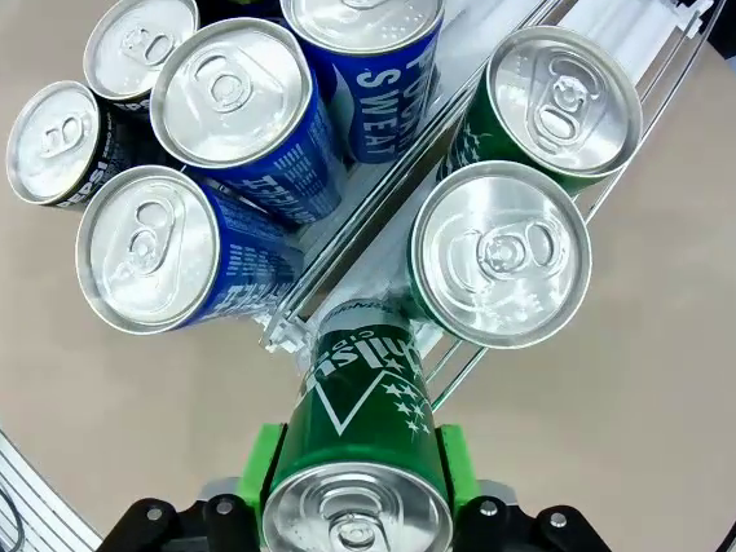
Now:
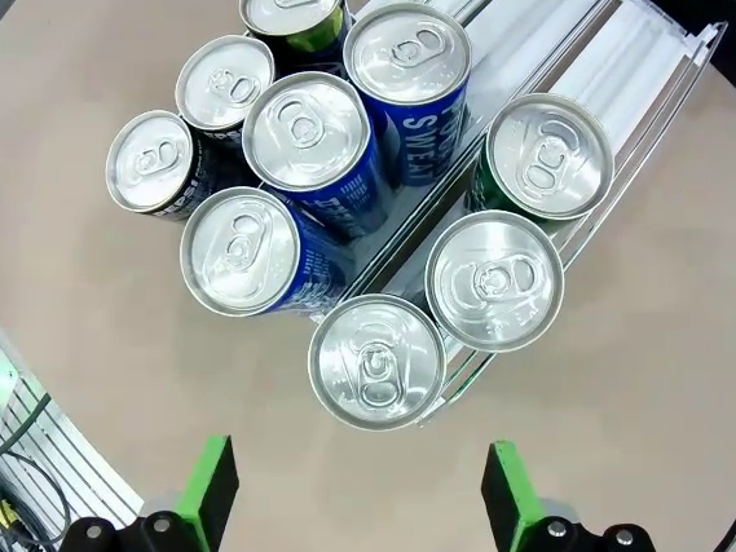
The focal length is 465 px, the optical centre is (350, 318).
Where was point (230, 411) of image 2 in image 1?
[170, 425]
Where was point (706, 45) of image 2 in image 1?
[700, 17]
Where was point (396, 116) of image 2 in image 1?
[348, 71]
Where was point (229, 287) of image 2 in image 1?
[134, 296]
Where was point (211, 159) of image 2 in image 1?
[125, 136]
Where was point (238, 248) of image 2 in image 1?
[143, 246]
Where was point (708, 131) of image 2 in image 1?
[702, 108]
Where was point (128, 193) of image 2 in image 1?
[30, 182]
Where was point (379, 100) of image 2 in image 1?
[325, 49]
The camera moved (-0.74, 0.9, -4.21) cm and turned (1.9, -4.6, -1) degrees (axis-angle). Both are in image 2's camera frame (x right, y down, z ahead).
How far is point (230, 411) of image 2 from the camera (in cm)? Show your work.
Same point in image 1: (170, 425)
Lens distortion: too large to triangulate
Depth ≈ 33.3 cm
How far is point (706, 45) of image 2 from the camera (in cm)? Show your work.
Same point in image 1: (700, 17)
Lens distortion: too large to triangulate
Depth ≈ 24.8 cm
